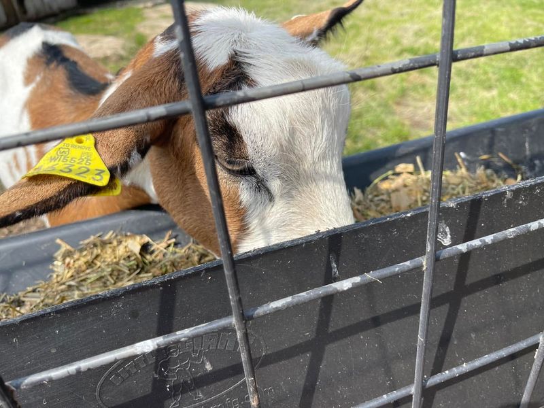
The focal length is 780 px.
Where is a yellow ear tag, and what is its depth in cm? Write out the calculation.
Location: (75, 162)
Endpoints: (41, 158), (107, 167)
Apparent size = √((107 - 41)² + (167 - 158)²) = 67 px
Physical size ≈ 3.9 cm
Depth = focal length × physical size / apparent size = 780 × 3.9 / 67 = 45.4 cm
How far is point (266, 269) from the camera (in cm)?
41.4
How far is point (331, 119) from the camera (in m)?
0.520
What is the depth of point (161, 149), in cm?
55.1
